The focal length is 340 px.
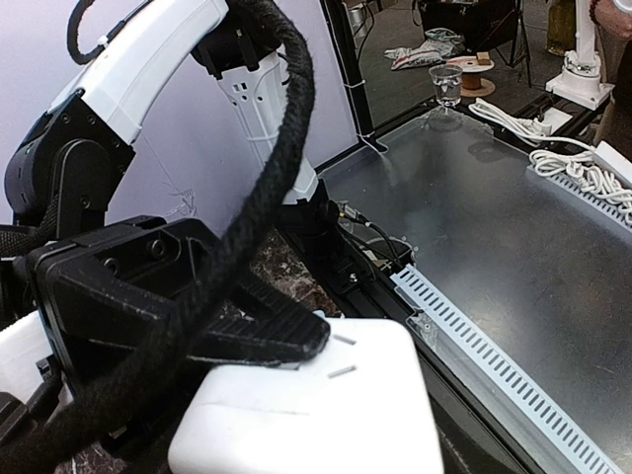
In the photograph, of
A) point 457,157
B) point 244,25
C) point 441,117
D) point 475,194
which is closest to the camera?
point 244,25

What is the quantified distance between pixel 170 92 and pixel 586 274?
28.61 inches

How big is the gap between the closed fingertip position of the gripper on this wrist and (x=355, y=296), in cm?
41.4

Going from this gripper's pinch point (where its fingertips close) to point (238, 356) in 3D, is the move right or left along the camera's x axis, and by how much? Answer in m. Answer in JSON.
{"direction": "left", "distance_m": 0.019}

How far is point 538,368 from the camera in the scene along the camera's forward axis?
33.5 cm

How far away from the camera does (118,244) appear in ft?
0.32

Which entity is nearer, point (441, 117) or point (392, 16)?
point (441, 117)

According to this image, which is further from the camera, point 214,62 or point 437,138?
point 437,138

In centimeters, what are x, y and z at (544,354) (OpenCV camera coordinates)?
(30.3, 14.8, 34.3)

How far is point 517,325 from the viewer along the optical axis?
0.38 meters

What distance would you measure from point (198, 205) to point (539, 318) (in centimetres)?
62.5

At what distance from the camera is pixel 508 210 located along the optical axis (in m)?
0.51

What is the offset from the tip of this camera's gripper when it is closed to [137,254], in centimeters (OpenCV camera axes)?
(-5.9, -4.9, 1.1)

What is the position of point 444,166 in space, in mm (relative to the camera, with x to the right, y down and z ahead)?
(275, -143, 632)

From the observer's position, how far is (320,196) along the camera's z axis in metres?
0.46

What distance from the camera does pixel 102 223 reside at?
16.0 centimetres

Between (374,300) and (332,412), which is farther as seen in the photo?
(374,300)

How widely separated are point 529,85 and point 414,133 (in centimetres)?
236.7

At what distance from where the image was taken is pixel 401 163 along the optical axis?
675 mm

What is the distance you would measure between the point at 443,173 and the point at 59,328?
65.4cm

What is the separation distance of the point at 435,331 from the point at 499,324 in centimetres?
8.9

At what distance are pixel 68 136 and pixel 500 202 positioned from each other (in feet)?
1.98

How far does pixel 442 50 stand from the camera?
275.8 cm

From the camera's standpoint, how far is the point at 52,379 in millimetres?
97

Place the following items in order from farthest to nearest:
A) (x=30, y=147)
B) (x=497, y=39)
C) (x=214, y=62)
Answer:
(x=497, y=39) → (x=214, y=62) → (x=30, y=147)

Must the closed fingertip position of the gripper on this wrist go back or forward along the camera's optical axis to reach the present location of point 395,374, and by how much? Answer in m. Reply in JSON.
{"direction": "back", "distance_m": 0.019}

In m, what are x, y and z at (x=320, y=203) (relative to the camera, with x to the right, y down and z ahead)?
(0.017, -0.046, 0.463)
